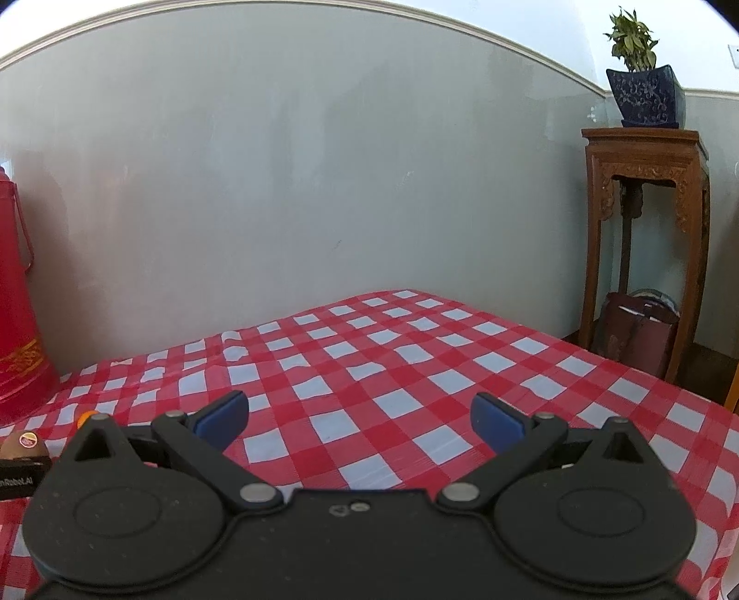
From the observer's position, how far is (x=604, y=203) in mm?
653

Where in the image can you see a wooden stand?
(645, 151)

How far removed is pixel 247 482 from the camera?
61 millimetres

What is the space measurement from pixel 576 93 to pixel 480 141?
0.54 meters

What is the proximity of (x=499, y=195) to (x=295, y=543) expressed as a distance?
0.77 meters

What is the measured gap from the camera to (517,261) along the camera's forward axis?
745 mm

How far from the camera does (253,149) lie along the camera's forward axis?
45.5 centimetres

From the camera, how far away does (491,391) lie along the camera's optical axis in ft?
0.92

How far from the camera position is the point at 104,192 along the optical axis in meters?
0.37

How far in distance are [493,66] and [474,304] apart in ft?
1.85

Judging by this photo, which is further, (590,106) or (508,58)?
(590,106)

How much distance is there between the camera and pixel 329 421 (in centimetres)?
26.9

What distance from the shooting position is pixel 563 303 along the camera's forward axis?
2.880 ft

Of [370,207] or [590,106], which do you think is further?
[590,106]

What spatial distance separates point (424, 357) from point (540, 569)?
1.060 ft

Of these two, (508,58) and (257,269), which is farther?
(508,58)

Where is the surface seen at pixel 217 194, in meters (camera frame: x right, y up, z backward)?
(-0.209, 0.174, -0.450)

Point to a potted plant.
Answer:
(642, 88)

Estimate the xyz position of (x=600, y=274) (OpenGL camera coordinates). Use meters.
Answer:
(0.805, 0.132, -0.950)
